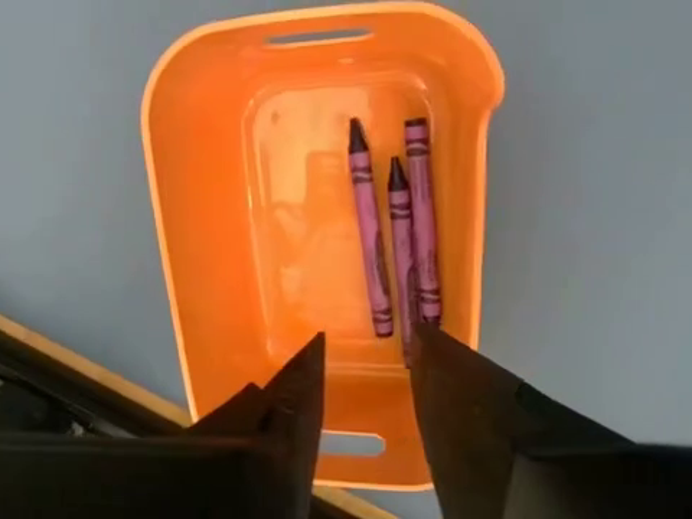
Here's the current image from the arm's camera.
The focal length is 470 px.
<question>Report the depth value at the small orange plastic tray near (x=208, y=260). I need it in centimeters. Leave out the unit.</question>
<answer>17.2</answer>
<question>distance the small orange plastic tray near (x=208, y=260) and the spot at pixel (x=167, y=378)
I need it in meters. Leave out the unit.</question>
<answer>0.104</answer>
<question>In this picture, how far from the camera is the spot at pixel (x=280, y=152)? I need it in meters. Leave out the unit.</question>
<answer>0.191</answer>
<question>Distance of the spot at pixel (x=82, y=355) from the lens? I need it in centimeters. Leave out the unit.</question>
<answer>24.4</answer>
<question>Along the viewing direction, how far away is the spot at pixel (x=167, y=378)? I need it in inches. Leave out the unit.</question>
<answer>9.5</answer>
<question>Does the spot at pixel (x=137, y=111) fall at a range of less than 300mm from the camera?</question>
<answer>Yes.</answer>
